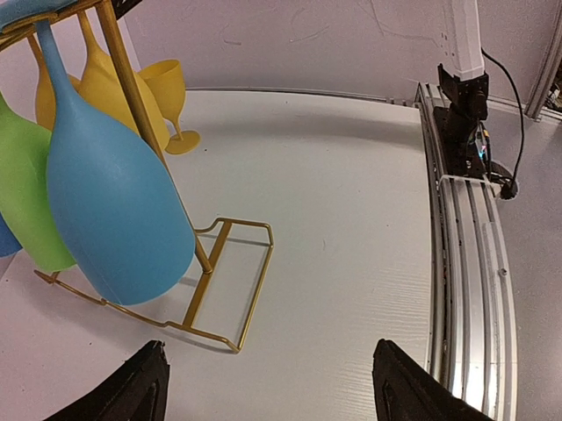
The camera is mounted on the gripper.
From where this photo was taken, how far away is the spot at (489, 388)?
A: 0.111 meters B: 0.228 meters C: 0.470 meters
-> B
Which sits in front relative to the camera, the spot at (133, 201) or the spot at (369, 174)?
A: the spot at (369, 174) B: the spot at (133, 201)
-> B
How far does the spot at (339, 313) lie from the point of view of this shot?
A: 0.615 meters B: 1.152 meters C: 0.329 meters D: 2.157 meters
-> C
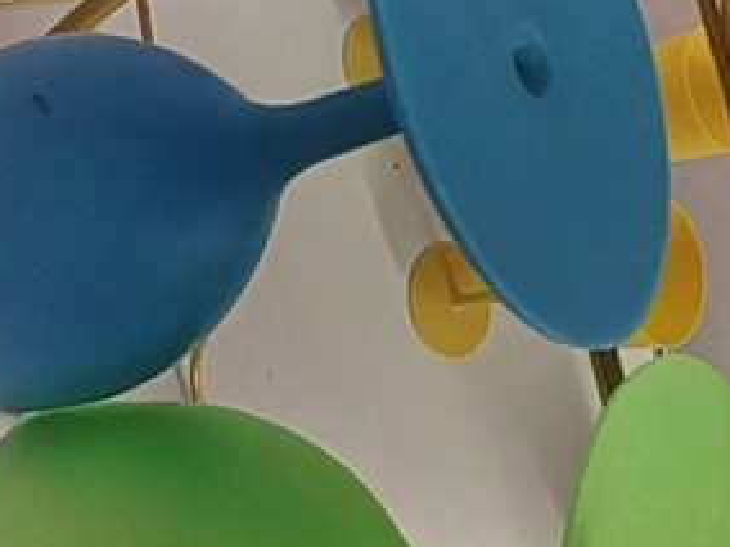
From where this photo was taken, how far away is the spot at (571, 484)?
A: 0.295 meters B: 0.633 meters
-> B
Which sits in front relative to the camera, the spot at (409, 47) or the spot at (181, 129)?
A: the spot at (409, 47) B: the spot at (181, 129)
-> A
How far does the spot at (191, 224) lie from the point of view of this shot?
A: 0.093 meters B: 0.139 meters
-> B
